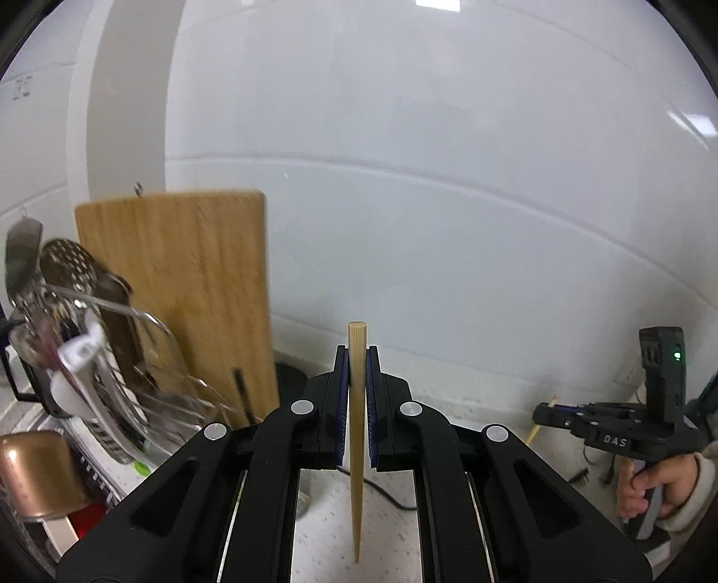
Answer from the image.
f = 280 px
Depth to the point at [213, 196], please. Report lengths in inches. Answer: Roughly 6.8 in.
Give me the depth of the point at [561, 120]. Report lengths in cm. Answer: Roughly 24.1 cm.
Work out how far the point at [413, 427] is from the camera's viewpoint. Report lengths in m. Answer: Roughly 0.073 m.
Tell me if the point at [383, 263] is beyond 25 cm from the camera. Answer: Yes.
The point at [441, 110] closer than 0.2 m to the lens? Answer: No.
